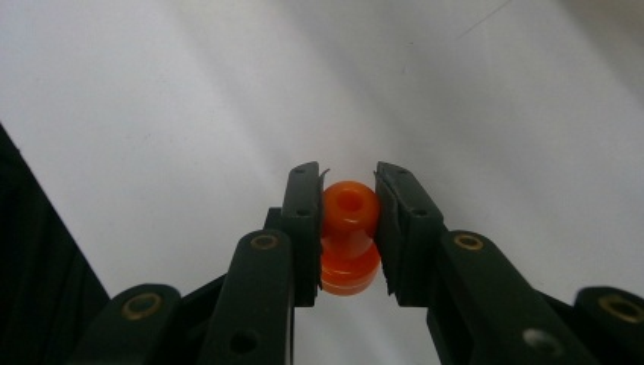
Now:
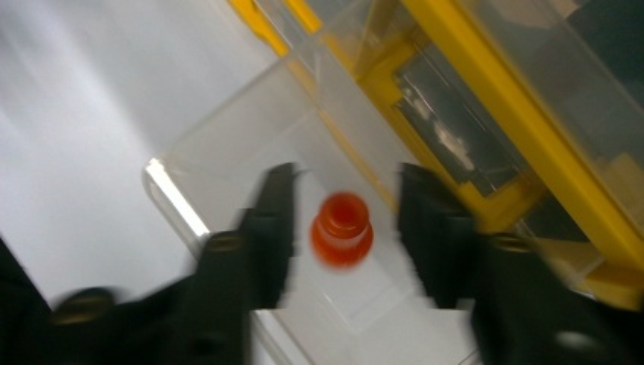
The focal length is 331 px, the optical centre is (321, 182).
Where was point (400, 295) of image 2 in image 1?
out of view
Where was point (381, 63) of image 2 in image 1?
out of view
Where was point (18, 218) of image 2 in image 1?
out of view
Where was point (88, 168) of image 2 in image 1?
out of view
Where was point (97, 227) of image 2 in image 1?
[107, 26]
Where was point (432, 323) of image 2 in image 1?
out of view
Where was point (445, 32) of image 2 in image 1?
out of view
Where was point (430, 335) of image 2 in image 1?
out of view
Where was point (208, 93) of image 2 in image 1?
out of view
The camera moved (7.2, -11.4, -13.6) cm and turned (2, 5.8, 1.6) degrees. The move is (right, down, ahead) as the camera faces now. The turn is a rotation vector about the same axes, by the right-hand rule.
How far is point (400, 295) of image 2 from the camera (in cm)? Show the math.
Match in image 1: out of view, so can't triangulate
Depth by eye ~ 30.4 cm
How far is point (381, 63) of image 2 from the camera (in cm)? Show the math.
Match in image 1: out of view, so can't triangulate
Depth by eye ~ 20.1 cm
